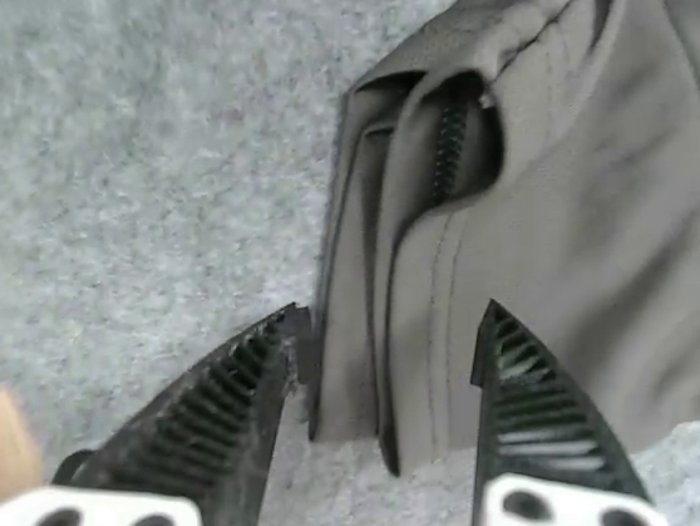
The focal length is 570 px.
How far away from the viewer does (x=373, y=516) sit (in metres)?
0.17

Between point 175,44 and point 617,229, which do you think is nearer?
point 175,44

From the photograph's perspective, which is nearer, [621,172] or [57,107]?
[57,107]

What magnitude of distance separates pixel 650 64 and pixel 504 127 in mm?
40

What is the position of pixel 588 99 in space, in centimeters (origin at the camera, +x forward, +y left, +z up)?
(13.4, -5.7, 3.9)

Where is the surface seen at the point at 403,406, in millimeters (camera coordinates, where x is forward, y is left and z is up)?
(154, -14, -38)

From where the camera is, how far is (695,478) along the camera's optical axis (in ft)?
0.63

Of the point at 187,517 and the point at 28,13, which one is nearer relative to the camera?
the point at 187,517

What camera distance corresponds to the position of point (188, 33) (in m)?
0.11

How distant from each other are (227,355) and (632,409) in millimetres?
117

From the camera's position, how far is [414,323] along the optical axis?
0.14m

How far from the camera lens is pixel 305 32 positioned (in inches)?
4.58

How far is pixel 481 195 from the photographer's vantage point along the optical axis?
132mm

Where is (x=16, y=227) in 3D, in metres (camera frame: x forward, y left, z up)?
(0.117, 0.068, 0.007)

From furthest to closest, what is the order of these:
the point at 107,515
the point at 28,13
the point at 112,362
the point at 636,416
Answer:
the point at 636,416 → the point at 112,362 → the point at 28,13 → the point at 107,515

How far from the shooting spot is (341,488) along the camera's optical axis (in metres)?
0.16

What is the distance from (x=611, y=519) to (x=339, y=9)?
101 millimetres

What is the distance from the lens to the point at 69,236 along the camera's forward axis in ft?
0.39

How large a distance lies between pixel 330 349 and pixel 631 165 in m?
0.09

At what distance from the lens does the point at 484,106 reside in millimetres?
128

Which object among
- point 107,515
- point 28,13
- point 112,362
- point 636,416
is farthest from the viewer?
point 636,416

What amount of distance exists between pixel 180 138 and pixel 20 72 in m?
0.03

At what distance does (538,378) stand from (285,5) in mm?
87
